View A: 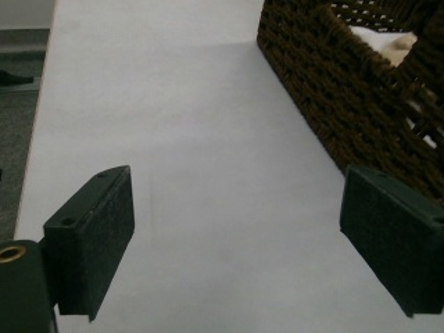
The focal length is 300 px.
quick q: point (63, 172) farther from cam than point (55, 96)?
no
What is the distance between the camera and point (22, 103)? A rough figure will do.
109 cm
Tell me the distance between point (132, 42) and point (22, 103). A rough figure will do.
105 cm
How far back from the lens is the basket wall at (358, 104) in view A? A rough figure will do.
19 cm
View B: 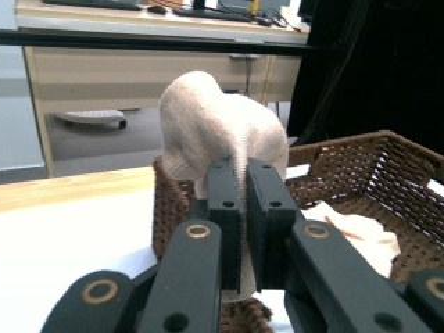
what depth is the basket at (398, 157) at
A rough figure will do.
47 cm
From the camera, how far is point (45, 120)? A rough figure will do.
130 cm
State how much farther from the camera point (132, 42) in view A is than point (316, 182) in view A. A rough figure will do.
8 cm
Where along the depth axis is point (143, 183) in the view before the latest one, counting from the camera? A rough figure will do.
19 cm
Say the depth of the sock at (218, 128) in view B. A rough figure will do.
12 cm
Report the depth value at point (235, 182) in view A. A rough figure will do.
20 cm
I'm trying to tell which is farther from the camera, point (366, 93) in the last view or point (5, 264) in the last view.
point (366, 93) in the last view
